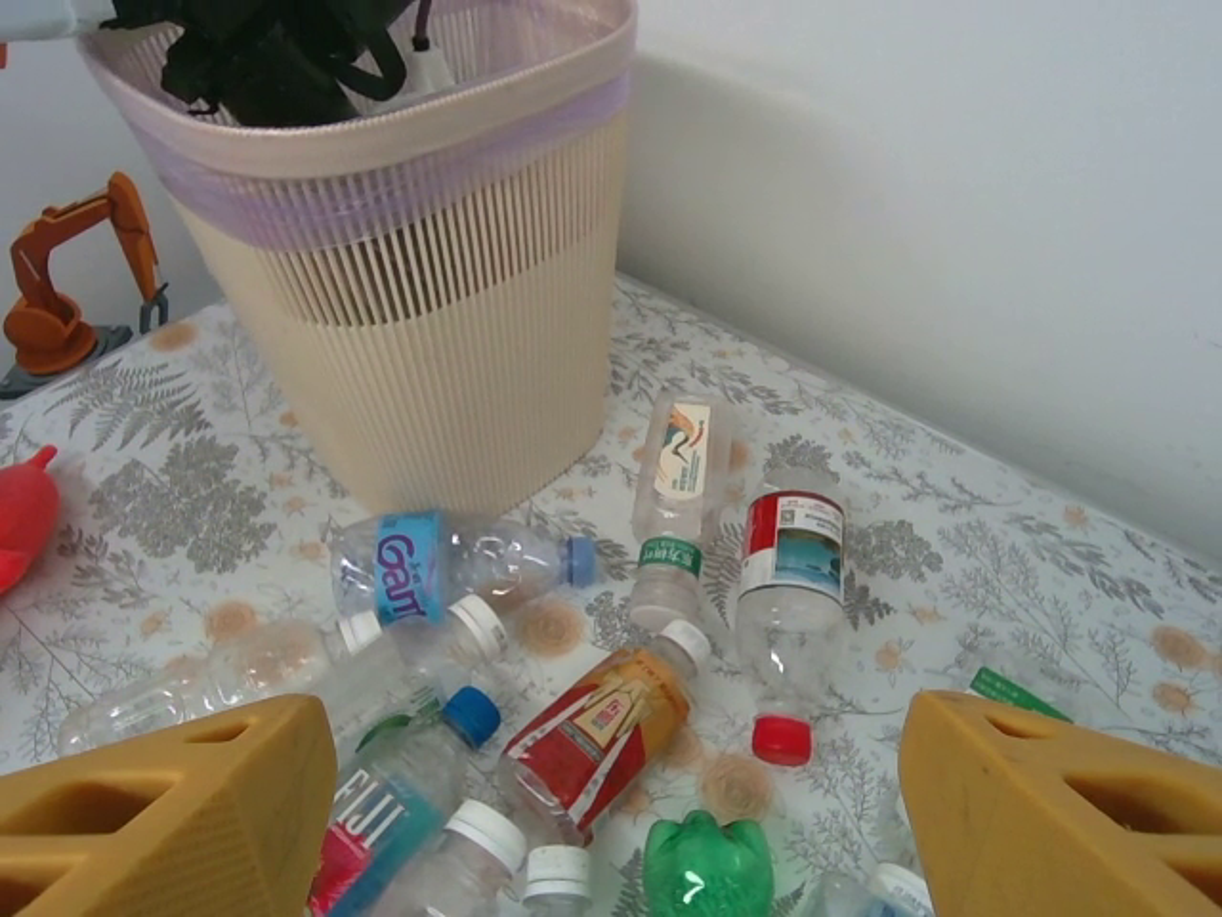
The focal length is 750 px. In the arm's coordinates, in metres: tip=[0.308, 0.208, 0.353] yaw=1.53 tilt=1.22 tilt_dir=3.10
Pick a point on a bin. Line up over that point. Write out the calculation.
Bin: pixel (411, 287)
Where the gripper would land: below the picture
Gap right in the picture ≈ -0.099 m
Gap up in the picture ≈ 0.274 m
Picture right, in the arm's axes = (cos(yaw), sin(yaw)) = (cos(1.53), sin(1.53)) = (0.041, 0.999)
Picture up, in the arm's axes = (-sin(yaw), cos(yaw)) = (-0.999, 0.041)
Move = gap right × picture right + gap up × picture up = -0.099 × (0.041, 0.999) + 0.274 × (-0.999, 0.041) = (-0.278, -0.088) m
New position = tip + move = (0.308, 0.208) + (-0.278, -0.088) = (0.030, 0.120) m
Length of the move = √((-0.278)² + (-0.088)²) = 0.292 m
Lined up to begin with (within 0.02 m)? 0.292 ≥ 0.02, so no
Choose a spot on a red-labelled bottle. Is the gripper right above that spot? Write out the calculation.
Red-labelled bottle: pixel (604, 723)
Where the gripper would land: below the picture
Gap right in the picture ≈ -0.004 m
Gap up in the picture ≈ 0.126 m
Picture right, in the arm's axes = (cos(yaw), sin(yaw)) = (cos(1.53), sin(1.53)) = (0.041, 0.999)
Picture up, in the arm's axes = (-sin(yaw), cos(yaw)) = (-0.999, 0.041)
Move = gap right × picture right + gap up × picture up = -0.004 × (0.041, 0.999) + 0.126 × (-0.999, 0.041) = (-0.126, 0.001) m
New position = tip + move = (0.308, 0.208) + (-0.126, 0.001) = (0.182, 0.209) m
Length of the move = √((-0.126)² + 0.001²) = 0.126 m
Lined up (within 0.02 m)? 0.126 ≥ 0.02, so no
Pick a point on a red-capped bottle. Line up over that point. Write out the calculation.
Red-capped bottle: pixel (787, 593)
Where the gripper would land: below the picture
Gap right in the picture ≈ 0.099 m
Gap up in the picture ≈ 0.201 m
Picture right, in the arm's axes = (cos(yaw), sin(yaw)) = (cos(1.53), sin(1.53)) = (0.041, 0.999)
Picture up, in the arm's axes = (-sin(yaw), cos(yaw)) = (-0.999, 0.041)
Move = gap right × picture right + gap up × picture up = 0.099 × (0.041, 0.999) + 0.201 × (-0.999, 0.041) = (-0.197, 0.107) m
New position = tip + move = (0.308, 0.208) + (-0.197, 0.107) = (0.111, 0.315) m
Length of the move = √((-0.197)² + 0.107²) = 0.224 m
Lined up to begin with (within 0.02 m)? 0.224 ≥ 0.02, so no
